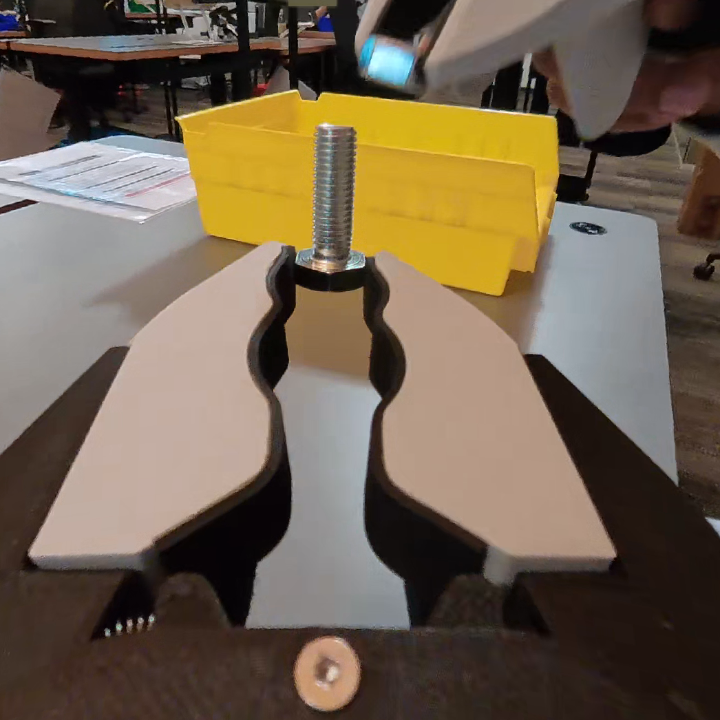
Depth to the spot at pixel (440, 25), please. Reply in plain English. In camera coordinates, the spot at pixel (440, 25) has a depth of 0.112 m.
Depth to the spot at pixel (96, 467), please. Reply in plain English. In camera coordinates, the spot at pixel (96, 467) has a depth of 0.075 m.
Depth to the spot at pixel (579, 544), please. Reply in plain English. In camera coordinates, the spot at pixel (579, 544) has a depth of 0.069 m.
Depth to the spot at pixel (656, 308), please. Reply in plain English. In camera coordinates, the spot at pixel (656, 308) has a depth of 0.414 m.
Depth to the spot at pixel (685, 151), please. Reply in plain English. In camera coordinates, the spot at pixel (685, 151) has a depth of 3.740 m.
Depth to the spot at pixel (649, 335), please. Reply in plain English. In camera coordinates, the spot at pixel (649, 335) has a depth of 0.382 m.
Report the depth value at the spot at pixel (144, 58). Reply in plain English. The spot at pixel (144, 58) appears at a camera distance of 2.212 m.
